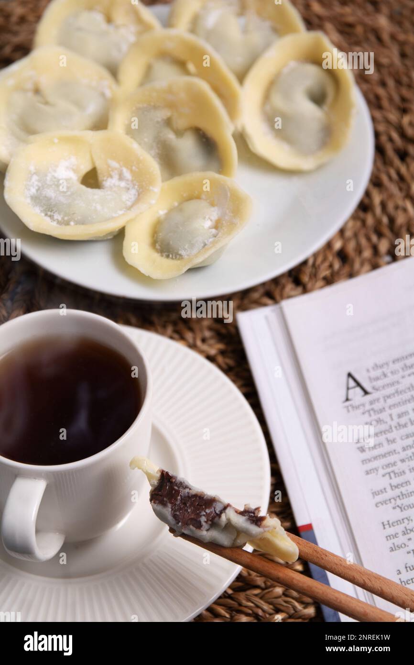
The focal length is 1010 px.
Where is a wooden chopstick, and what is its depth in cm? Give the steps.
Location: (298, 583)
Opposite edges: (170, 529), (395, 621)
Size in the image = √((395 - 170)² + (621 - 529)²) = 243 px
Physical size ≈ 7.9 cm
Depth = focal length · physical size / size in the image = 1010 · 7.9 / 243 = 32.8 cm
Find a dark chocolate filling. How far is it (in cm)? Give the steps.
Location: (193, 504)
Opposite edges: (152, 491), (261, 524)
Size in the image = √((261 - 152)² + (524 - 491)²) = 114 px
Physical size ≈ 3.7 cm
Depth = focal length · physical size / size in the image = 1010 · 3.7 / 114 = 32.8 cm
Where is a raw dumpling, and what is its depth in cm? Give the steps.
Location: (80, 183)
Opposite edges: (5, 187), (160, 178)
Size in the image = √((160 - 5)² + (187 - 178)²) = 155 px
Physical size ≈ 7.0 cm
Depth = focal length · physical size / size in the image = 1010 · 7.0 / 155 = 45.6 cm
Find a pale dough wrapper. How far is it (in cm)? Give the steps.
Location: (212, 515)
Opposite edges: (129, 465), (297, 555)
Size in the image = √((297 - 129)² + (555 - 465)²) = 191 px
Physical size ≈ 6.1 cm
Depth = focal length · physical size / size in the image = 1010 · 6.1 / 191 = 32.3 cm
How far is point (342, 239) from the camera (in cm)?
48.9
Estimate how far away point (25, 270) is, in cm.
45.9
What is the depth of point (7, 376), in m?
0.344
